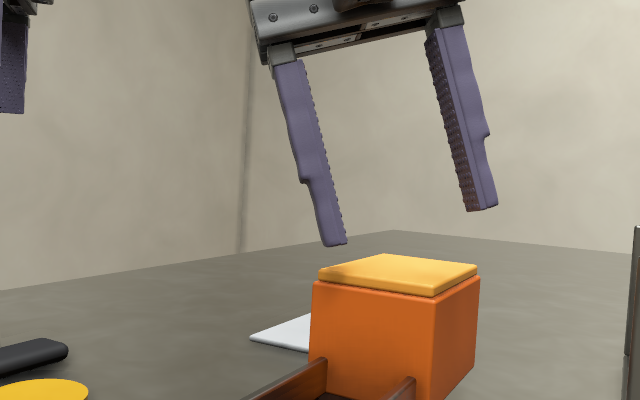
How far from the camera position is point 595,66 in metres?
2.27

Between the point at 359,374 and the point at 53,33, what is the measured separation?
2.04 meters

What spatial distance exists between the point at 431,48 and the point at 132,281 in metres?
0.47

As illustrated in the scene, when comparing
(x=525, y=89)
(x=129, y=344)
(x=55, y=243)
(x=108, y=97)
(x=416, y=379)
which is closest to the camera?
(x=416, y=379)

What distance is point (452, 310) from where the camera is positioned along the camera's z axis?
31.9 cm

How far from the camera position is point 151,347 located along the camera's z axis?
1.409 ft

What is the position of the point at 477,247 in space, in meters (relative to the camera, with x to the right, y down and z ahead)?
(0.331, 0.100, 1.234)

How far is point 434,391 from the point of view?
29.9cm

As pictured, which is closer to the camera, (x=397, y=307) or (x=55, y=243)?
(x=397, y=307)

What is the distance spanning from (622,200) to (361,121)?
1140 mm

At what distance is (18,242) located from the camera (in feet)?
6.38

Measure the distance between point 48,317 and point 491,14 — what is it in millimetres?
2341

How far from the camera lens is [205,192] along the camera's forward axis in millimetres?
2781

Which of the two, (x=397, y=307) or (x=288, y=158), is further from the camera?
(x=288, y=158)

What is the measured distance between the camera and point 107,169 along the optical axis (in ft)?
7.39

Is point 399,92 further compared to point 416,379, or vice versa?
point 399,92

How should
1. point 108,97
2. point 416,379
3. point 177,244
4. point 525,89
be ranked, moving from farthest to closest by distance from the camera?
point 177,244 > point 525,89 > point 108,97 > point 416,379

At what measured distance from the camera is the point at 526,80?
238.7cm

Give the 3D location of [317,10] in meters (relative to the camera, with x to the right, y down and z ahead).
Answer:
(-0.001, -0.094, 0.291)

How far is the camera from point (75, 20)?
2076 mm

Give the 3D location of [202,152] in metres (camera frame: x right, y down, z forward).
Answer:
(-0.549, -0.222, 2.740)

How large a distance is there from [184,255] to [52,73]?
3.298ft

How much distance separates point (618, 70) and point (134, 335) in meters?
2.27
